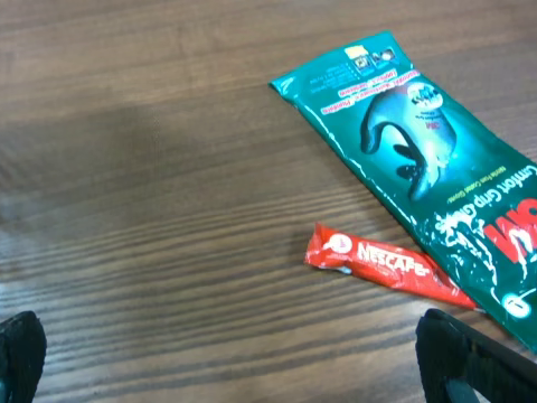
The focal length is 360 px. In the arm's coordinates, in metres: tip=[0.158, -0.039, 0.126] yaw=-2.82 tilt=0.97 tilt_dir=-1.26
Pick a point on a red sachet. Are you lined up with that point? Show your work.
Red sachet: at (399, 268)
Going straight down, the gripper lands at: (225, 372)
Error right in the picture ≈ 0.116 m
Error up in the picture ≈ 0.065 m
Picture right, in the arm's axes = (cos(yaw), sin(yaw)) = (cos(-2.82), sin(-2.82)) = (-0.949, -0.316)
Picture up, in the arm's axes = (-sin(yaw), cos(yaw)) = (0.316, -0.949)
Move = error right × picture right + error up × picture up = 0.116 × (-0.949, -0.316) + 0.065 × (0.316, -0.949) = (-0.090, -0.098) m
Target = tip + move = (0.158, -0.039) + (-0.090, -0.098) = (0.068, -0.137) m
Distance to move = √((-0.090)² + (-0.098)²) = 0.133 m
Lined up (within 0.02 m)? 0.133 ≥ 0.02, so no
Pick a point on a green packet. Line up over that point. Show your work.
Green packet: at (493, 216)
Going straight down, the gripper lands at: (225, 372)
Error right in the picture ≈ 0.193 m
Error up in the picture ≈ 0.103 m
Picture right, in the arm's axes = (cos(yaw), sin(yaw)) = (cos(-2.82), sin(-2.82)) = (-0.949, -0.316)
Picture up, in the arm's axes = (-sin(yaw), cos(yaw)) = (0.316, -0.949)
Move = error right × picture right + error up × picture up = 0.193 × (-0.949, -0.316) + 0.103 × (0.316, -0.949) = (-0.151, -0.159) m
Target = tip + move = (0.158, -0.039) + (-0.151, -0.159) = (0.007, -0.198) m
Distance to move = √((-0.151)² + (-0.159)²) = 0.219 m
Lined up already (within 0.02 m)? 0.219 ≥ 0.02, so no
